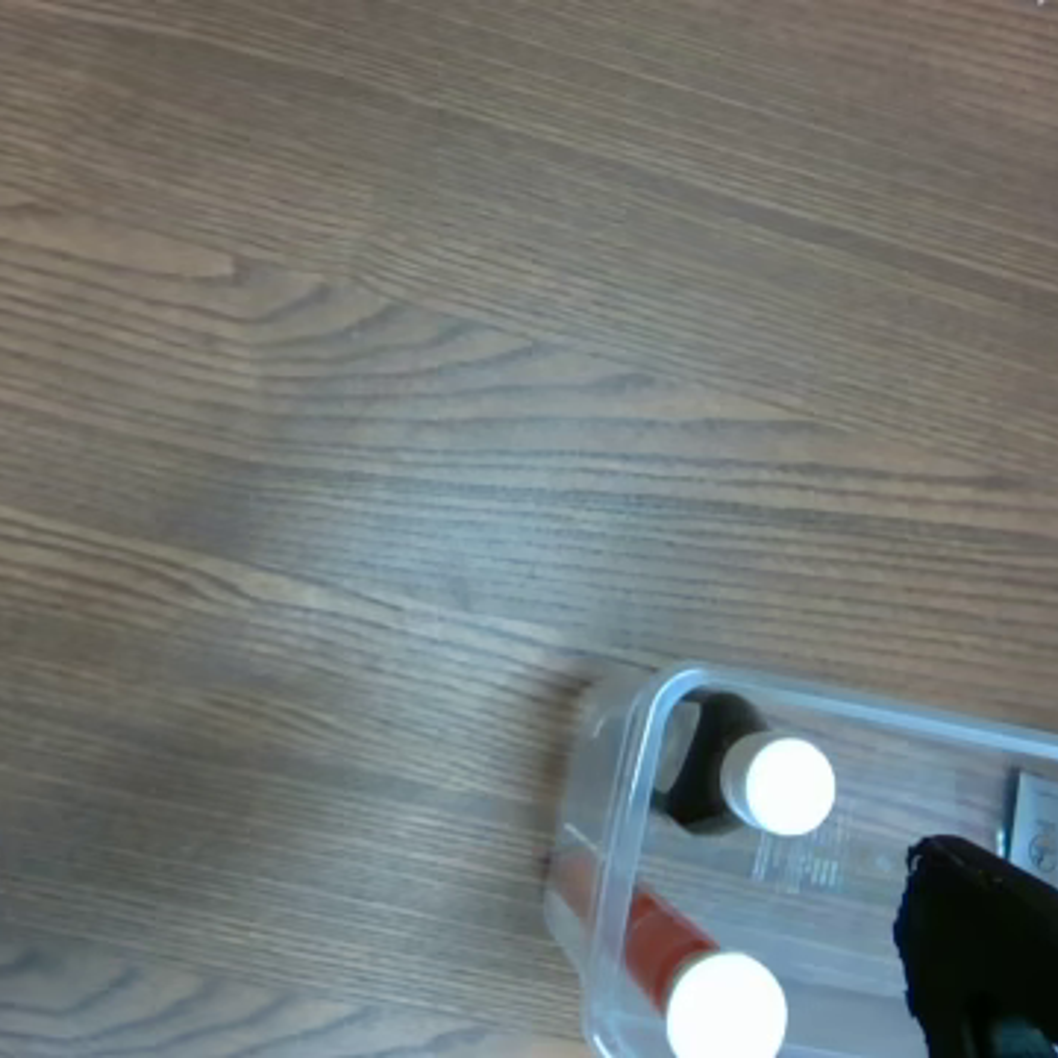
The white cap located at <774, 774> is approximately 35 mm in width.
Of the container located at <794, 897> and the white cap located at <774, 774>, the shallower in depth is the white cap.
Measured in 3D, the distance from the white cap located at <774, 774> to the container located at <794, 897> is 153 mm.
